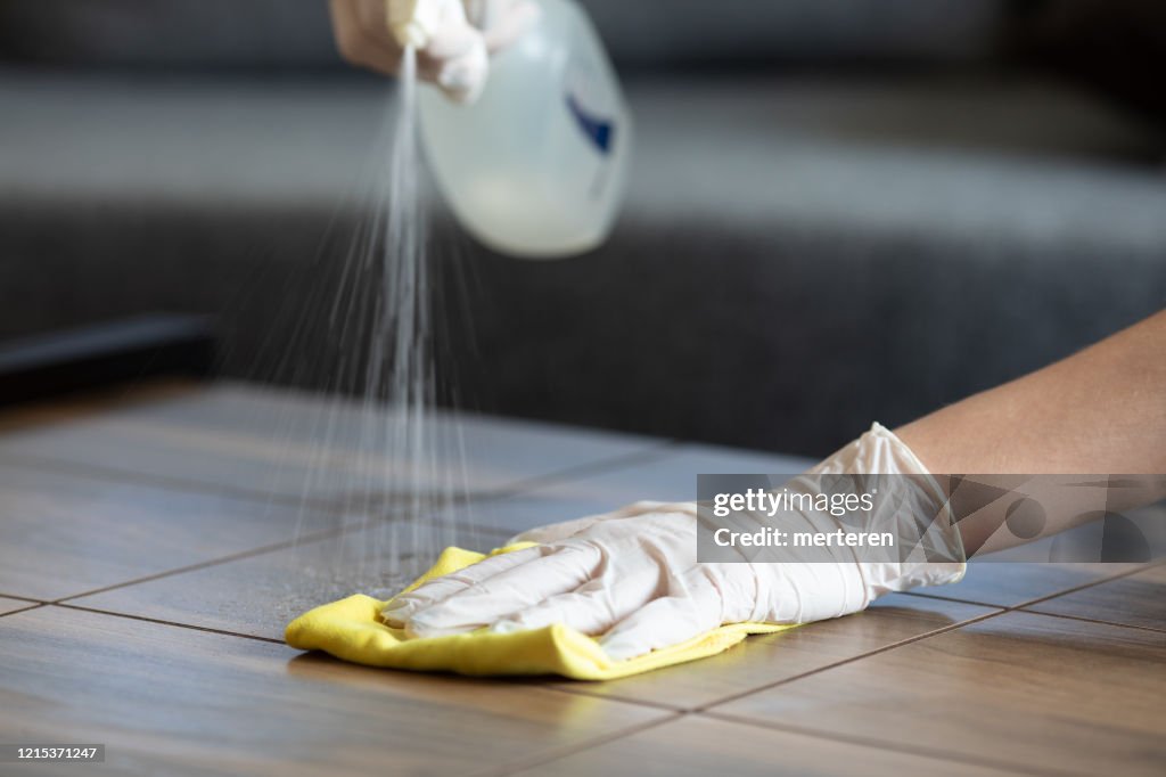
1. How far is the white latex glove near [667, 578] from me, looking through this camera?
about 92.8 cm
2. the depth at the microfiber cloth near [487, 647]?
about 86.7 cm
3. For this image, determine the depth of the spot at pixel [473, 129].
about 133.6 cm
